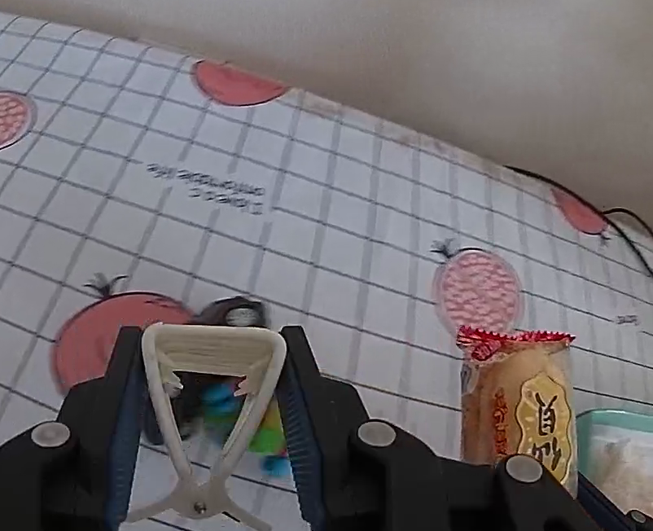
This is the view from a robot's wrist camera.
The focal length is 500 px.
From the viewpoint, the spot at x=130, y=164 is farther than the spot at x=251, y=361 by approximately 15.4 centimeters.
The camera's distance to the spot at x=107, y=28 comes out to 38.2 centimeters.
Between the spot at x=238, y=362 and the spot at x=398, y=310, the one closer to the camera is the spot at x=238, y=362.
